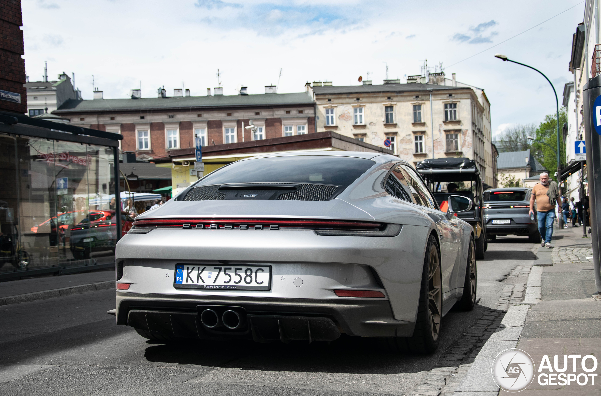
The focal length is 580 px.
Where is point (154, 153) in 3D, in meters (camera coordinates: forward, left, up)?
(61.56, 15.43, 4.70)

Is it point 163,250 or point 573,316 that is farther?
point 573,316

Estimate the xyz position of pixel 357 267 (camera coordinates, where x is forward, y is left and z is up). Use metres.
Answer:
(3.40, -0.33, -0.40)

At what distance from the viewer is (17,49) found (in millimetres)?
13250

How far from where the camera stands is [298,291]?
3.40 metres

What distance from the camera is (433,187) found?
49.3 feet

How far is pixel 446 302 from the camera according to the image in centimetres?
473

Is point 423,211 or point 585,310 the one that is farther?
point 585,310

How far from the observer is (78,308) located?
7508mm

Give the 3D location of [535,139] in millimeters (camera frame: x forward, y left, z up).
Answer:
(70188, -28283, 6997)

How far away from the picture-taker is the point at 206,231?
359 centimetres

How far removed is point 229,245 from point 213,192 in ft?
2.44

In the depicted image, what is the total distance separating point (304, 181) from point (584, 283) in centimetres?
504

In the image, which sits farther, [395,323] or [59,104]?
[59,104]

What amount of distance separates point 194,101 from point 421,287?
207 feet

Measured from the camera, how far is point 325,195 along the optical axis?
3.76m

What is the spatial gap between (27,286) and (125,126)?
55.0m

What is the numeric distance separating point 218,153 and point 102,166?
48.9ft

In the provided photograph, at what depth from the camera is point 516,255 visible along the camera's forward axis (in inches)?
526

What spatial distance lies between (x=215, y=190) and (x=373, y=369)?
5.36 feet

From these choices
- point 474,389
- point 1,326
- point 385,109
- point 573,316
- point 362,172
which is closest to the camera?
point 474,389

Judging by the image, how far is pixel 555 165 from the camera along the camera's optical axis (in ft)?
260

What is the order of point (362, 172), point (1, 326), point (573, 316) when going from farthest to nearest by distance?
point (1, 326)
point (573, 316)
point (362, 172)
